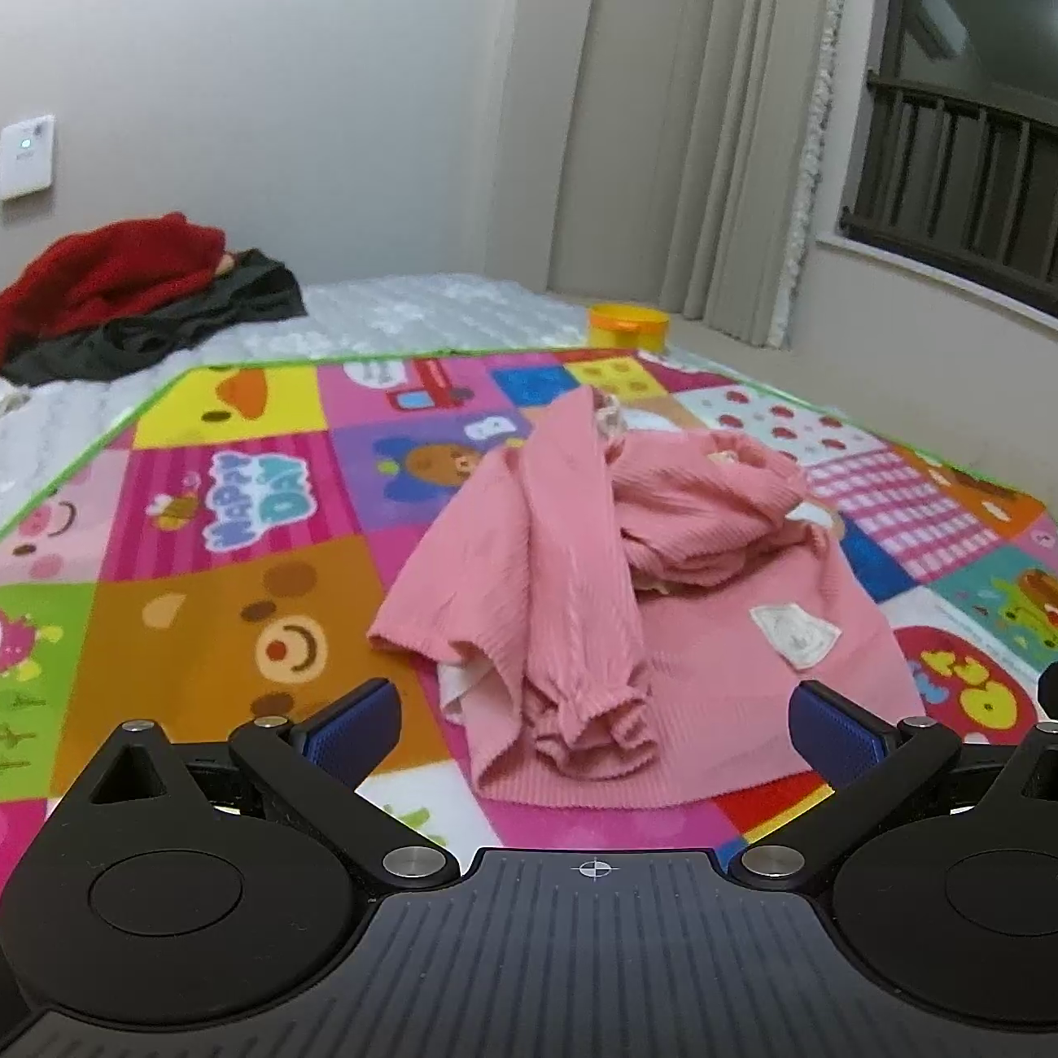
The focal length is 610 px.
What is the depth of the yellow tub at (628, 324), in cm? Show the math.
Actual size ≈ 11.5 cm
Edges: (587, 324), (667, 330)
Size in the image = √((667 - 587)² + (330 - 324)²) = 80 px
Depth = focal length · actual size / size in the image = 610 · 11.5 / 80 = 87.7 cm
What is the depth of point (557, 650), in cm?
27.3
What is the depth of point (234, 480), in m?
0.436
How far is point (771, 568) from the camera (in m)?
0.409
